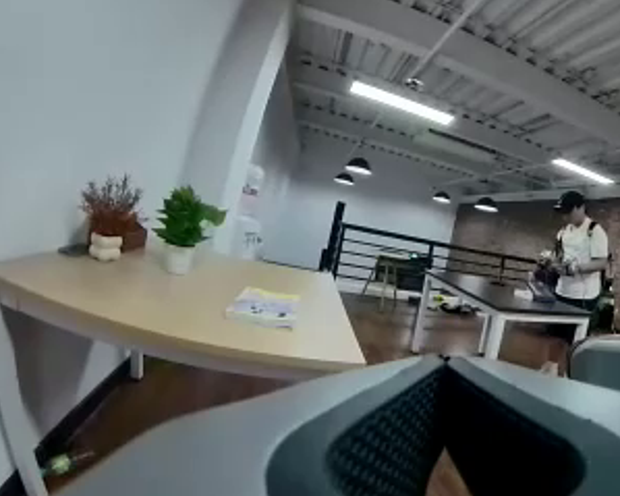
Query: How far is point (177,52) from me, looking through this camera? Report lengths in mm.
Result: Roughly 1436 millimetres.
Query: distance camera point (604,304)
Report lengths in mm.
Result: Point (604,304) sits about 1690 millimetres away.
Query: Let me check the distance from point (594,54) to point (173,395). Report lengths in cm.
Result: I get 411.6 centimetres.
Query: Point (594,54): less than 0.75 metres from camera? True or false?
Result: false
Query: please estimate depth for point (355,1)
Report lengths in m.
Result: It's 2.189 metres away.
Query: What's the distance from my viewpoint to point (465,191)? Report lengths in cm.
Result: I'd estimate 508.3 centimetres.
